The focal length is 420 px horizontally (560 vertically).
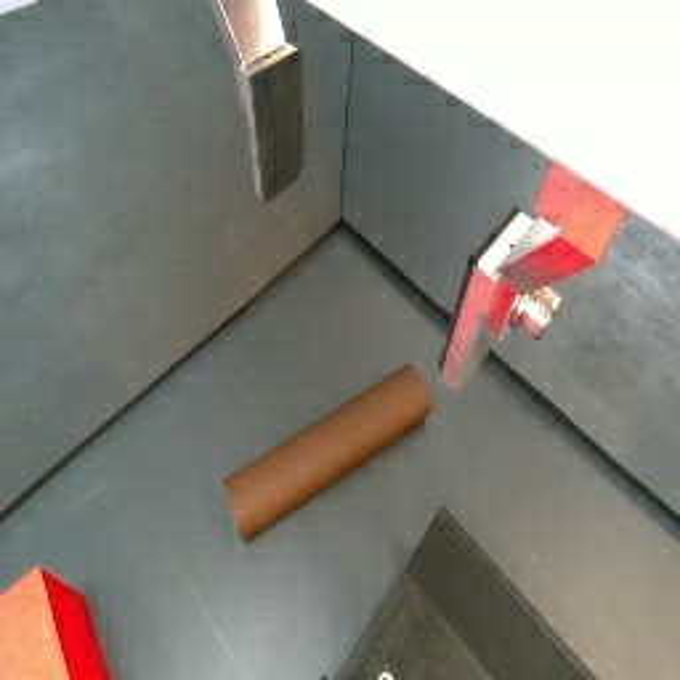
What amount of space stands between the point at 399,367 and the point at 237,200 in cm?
17.3

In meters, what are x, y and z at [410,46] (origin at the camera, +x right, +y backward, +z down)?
(0.015, -0.078, -0.042)

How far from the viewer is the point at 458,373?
130 mm

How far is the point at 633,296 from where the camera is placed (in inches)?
11.44

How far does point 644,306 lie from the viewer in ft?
0.943

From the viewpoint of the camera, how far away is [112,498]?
11.43 inches

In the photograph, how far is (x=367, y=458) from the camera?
296 millimetres

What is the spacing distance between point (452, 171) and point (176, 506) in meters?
0.297

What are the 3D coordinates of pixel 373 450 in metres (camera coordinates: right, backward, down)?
(0.029, -0.293, 0.057)

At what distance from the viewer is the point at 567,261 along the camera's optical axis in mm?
95

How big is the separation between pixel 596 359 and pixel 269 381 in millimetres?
246

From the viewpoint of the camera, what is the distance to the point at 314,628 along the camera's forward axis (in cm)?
25.3

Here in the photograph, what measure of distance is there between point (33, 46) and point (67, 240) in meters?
0.097

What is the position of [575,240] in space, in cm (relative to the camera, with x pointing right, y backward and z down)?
(5.4, -9.1, -1.7)

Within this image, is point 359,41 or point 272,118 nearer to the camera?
point 272,118

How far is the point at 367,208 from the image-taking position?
1.306 ft

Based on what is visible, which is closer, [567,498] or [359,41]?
[567,498]

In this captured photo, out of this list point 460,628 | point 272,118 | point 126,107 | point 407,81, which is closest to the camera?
point 272,118

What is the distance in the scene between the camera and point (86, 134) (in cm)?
29.4

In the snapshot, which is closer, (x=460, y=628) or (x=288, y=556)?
(x=460, y=628)

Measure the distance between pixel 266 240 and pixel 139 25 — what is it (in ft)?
0.503

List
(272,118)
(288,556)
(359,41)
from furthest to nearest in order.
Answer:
(359,41), (288,556), (272,118)

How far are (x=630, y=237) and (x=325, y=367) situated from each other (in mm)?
234
